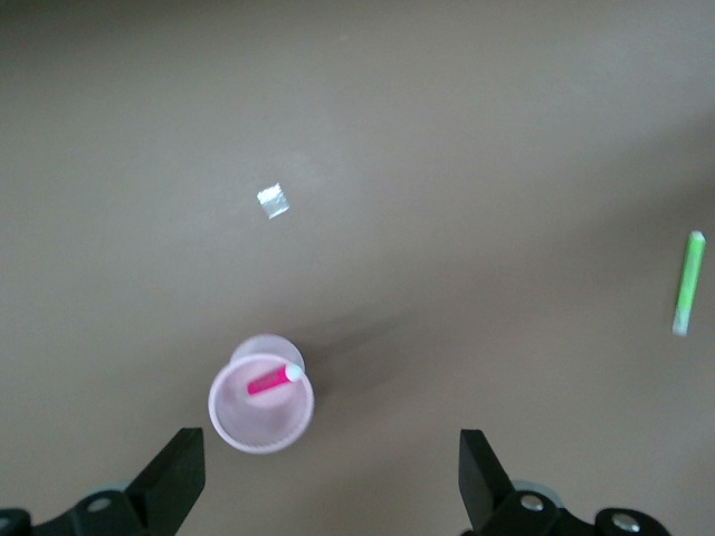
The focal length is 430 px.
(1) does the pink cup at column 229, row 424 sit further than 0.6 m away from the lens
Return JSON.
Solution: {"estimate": false}
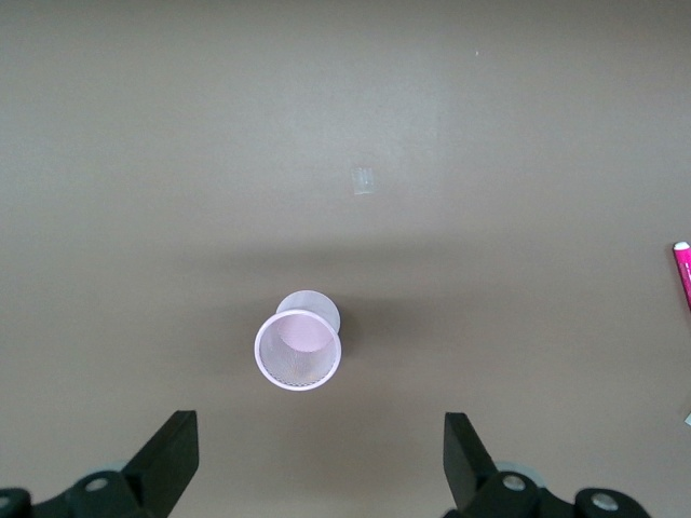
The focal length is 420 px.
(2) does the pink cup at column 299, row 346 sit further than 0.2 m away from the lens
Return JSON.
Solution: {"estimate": true}
